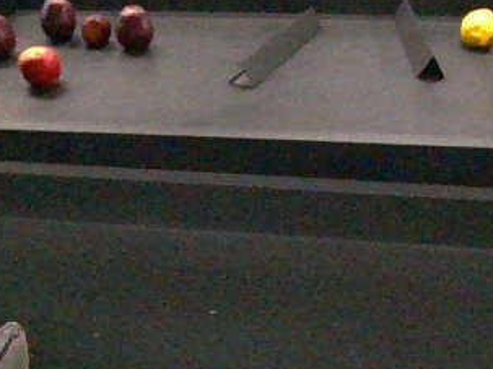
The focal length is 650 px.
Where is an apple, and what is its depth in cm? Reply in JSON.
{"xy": [41, 67], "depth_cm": 116.1}
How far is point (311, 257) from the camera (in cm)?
76.8
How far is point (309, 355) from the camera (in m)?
0.640
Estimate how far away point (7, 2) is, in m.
1.510
